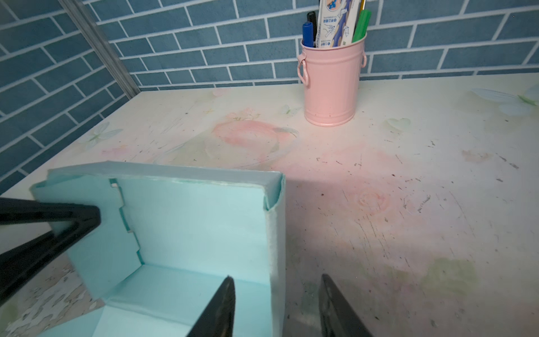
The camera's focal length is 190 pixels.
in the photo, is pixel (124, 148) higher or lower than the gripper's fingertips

higher

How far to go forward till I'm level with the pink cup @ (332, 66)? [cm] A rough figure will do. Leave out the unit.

25

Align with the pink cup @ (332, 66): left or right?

right

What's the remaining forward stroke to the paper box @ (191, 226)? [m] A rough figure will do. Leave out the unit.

0.07

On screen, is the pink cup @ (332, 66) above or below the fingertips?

above

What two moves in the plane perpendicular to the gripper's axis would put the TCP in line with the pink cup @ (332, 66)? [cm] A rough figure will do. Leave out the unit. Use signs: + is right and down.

(9, -10)

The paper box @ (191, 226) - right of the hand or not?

no

